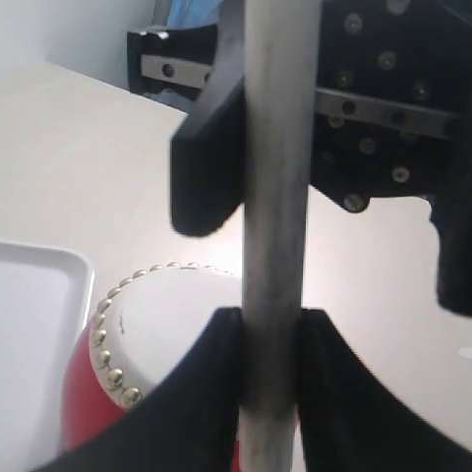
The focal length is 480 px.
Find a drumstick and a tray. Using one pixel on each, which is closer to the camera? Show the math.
Drumstick: at (273, 177), depth ~ 9.3 cm
Tray: at (16, 325), depth ~ 35.9 cm
Comparison: 9.3 < 35.9
Closer to the camera: drumstick
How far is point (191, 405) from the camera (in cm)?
7.5
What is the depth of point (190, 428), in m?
0.07
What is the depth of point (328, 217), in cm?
67.5
